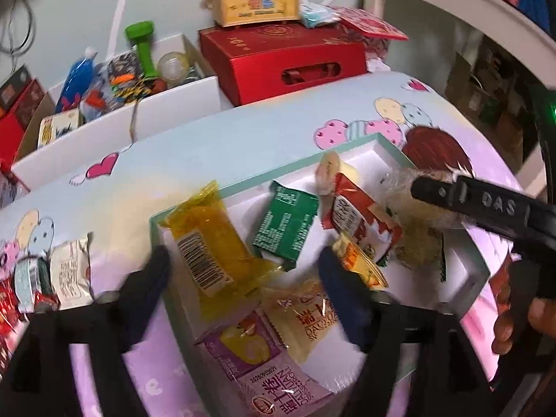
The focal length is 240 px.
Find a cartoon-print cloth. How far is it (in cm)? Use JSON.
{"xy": [109, 199], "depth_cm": 27.4}
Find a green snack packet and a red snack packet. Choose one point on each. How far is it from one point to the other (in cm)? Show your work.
Green snack packet: at (288, 220), depth ≈ 21.3 cm
Red snack packet: at (353, 215), depth ≈ 19.5 cm
Offset in the image plane ≈ 5.7 cm
Depth offset = 21.3 − 19.5 = 1.8 cm
Distance = √(offset in the image plane² + depth offset²) = √(5.7² + 1.8²) = 6.0 cm
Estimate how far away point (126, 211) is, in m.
0.262
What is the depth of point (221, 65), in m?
0.438
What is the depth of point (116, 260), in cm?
22.6
